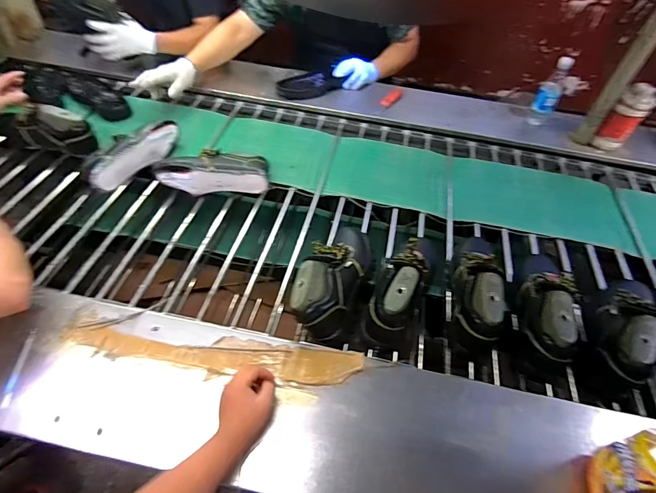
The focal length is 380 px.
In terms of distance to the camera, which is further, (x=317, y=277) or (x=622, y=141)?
(x=622, y=141)

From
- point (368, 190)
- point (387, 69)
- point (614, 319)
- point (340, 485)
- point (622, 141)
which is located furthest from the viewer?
point (387, 69)

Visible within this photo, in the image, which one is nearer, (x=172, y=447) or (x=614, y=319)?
(x=172, y=447)

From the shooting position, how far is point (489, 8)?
2.135 meters

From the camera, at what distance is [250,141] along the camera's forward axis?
3.776ft

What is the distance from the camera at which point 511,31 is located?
2202 millimetres

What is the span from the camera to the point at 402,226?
0.971 meters

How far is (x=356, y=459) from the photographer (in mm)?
581

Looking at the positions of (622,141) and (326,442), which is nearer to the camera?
(326,442)

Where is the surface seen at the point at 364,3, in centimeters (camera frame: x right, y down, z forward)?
(14.9, -99.4, 156.8)

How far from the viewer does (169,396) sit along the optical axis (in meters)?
0.617

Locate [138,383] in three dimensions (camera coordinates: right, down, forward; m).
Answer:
(-0.307, 0.222, 0.620)

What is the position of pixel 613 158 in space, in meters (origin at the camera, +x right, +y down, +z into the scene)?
(0.883, -0.272, 1.187)

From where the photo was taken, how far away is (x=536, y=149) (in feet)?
4.100

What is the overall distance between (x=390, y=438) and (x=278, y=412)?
183 mm

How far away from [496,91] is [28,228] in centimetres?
252.8

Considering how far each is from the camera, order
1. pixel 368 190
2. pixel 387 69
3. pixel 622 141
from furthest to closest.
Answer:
pixel 387 69
pixel 622 141
pixel 368 190

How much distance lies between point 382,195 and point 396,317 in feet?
1.470

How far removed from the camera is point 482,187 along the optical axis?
107.1 cm

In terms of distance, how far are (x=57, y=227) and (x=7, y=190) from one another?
19.3cm

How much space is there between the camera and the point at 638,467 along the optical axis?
0.497 m

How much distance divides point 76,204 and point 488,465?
101.6cm

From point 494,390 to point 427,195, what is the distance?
542 millimetres
